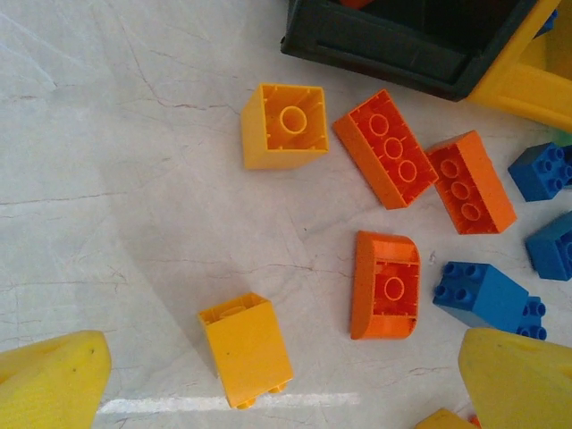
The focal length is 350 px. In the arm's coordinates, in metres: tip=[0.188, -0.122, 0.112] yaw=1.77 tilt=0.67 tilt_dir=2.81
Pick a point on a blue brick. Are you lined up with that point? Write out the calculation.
Blue brick: pixel (487, 296)
Spot straight below the gripper: (221, 309)
Gap right in the image ≈ 0.155 m
Gap up in the image ≈ -0.001 m
Image right, in the arm's axes = (cos(yaw), sin(yaw)) = (cos(1.77), sin(1.77)) = (-0.198, 0.980)
Image up, in the arm's axes = (-sin(yaw), cos(yaw)) = (-0.980, -0.198)
Move = gap right × image right + gap up × image up = 0.155 × (-0.198, 0.980) + (-0.001) × (-0.980, -0.198) = (-0.030, 0.152) m
Goal = tip + move = (0.188, -0.122) + (-0.030, 0.152) = (0.158, 0.030) m
Distance to move = √((-0.030)² + 0.152²) = 0.155 m
Lined up (within 0.02 m)? 0.155 ≥ 0.02, so no
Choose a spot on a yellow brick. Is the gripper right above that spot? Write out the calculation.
Yellow brick: pixel (246, 349)
Spot straight below the gripper: (221, 309)
Gap right in the image ≈ 0.008 m
Gap up in the image ≈ -0.016 m
Image right, in the arm's axes = (cos(yaw), sin(yaw)) = (cos(1.77), sin(1.77)) = (-0.198, 0.980)
Image up, in the arm's axes = (-sin(yaw), cos(yaw)) = (-0.980, -0.198)
Move = gap right × image right + gap up × image up = 0.008 × (-0.198, 0.980) + (-0.016) × (-0.980, -0.198) = (0.014, 0.011) m
Goal = tip + move = (0.188, -0.122) + (0.014, 0.011) = (0.202, -0.111) m
Distance to move = √(0.014² + 0.011²) = 0.018 m
Lined up (within 0.02 m)? 0.018 < 0.02, so yes
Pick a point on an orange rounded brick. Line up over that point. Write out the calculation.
Orange rounded brick: pixel (384, 286)
Spot straight below the gripper: (221, 309)
Gap right in the image ≈ 0.090 m
Gap up in the image ≈ 0.007 m
Image right, in the arm's axes = (cos(yaw), sin(yaw)) = (cos(1.77), sin(1.77)) = (-0.198, 0.980)
Image up, in the arm's axes = (-sin(yaw), cos(yaw)) = (-0.980, -0.198)
Move = gap right × image right + gap up × image up = 0.090 × (-0.198, 0.980) + 0.007 × (-0.980, -0.198) = (-0.025, 0.087) m
Goal = tip + move = (0.188, -0.122) + (-0.025, 0.087) = (0.163, -0.035) m
Distance to move = √((-0.025)² + 0.087²) = 0.091 m
Lined up to begin with (within 0.02 m)? 0.091 ≥ 0.02, so no
